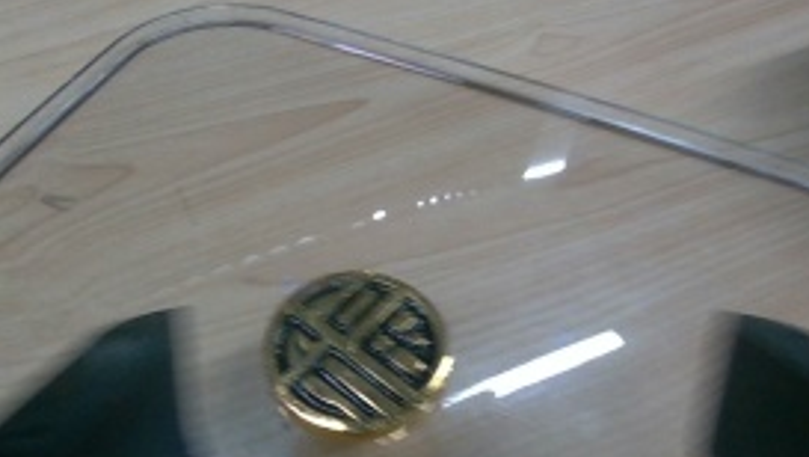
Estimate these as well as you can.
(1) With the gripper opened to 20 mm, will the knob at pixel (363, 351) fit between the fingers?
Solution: Nope.
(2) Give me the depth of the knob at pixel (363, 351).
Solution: Approx. 11.3 cm.
